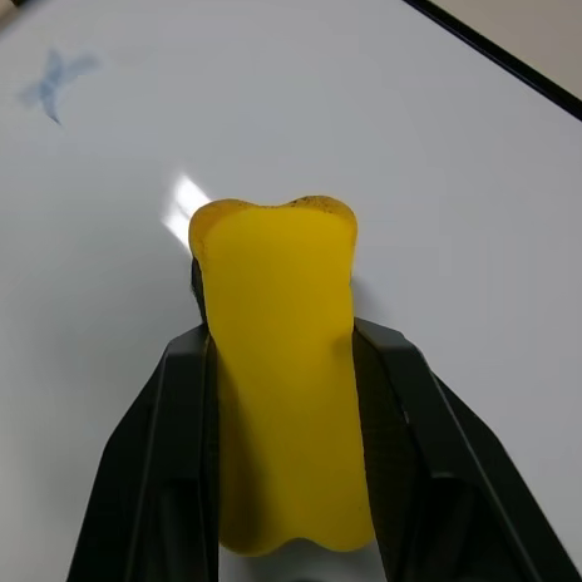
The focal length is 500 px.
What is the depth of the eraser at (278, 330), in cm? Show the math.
True size ≈ 6.3 cm
Endpoints: (271, 206), (290, 541)
Size in the image = √((290 - 271)² + (541 - 206)²) = 336 px
Distance = focal length × true size / size in the image = 500 × 6.3 / 336 = 9.4 cm
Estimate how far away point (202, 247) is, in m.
0.101
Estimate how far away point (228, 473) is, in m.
0.091
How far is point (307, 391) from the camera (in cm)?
9.2
